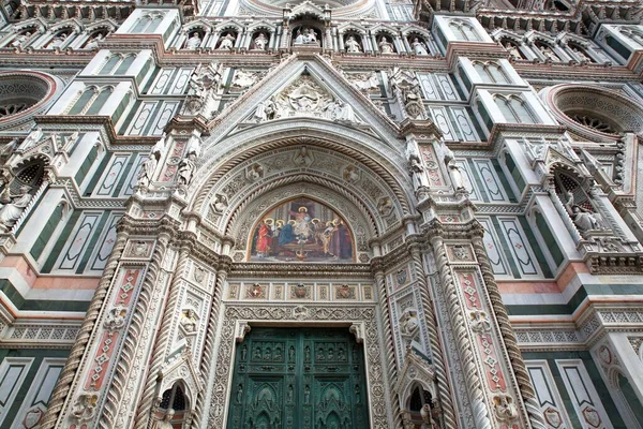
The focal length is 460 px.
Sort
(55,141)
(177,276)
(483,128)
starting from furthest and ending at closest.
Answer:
(483,128) > (55,141) > (177,276)

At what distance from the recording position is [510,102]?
11.4 m

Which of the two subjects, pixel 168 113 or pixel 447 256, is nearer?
pixel 447 256

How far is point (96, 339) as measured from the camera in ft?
20.5

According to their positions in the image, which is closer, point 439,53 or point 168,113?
point 168,113

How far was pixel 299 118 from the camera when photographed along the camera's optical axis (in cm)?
1055

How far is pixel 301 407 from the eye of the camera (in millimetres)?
7035

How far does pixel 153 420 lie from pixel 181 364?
2.81 feet

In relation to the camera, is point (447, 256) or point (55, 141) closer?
point (447, 256)

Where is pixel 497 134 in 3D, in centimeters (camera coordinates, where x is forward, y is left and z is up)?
(1038, -399, 181)

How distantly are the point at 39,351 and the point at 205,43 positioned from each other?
10882 millimetres

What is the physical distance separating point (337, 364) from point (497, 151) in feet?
20.0

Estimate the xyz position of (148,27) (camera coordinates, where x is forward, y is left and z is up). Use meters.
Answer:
(14.10, 5.32, 5.75)

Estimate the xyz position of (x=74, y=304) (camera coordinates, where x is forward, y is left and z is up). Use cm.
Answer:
(725, 390, -141)

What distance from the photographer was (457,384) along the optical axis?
6172 mm

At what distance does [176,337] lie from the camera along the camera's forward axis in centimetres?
686

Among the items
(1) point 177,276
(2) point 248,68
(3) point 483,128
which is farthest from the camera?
(2) point 248,68

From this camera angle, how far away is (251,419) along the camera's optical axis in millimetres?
6887

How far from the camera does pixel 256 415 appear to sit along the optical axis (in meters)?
6.95

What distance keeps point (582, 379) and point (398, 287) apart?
9.91 ft

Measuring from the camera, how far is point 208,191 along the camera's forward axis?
9031 millimetres

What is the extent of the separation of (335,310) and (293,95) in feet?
19.8

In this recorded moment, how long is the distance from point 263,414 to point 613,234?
6.61m
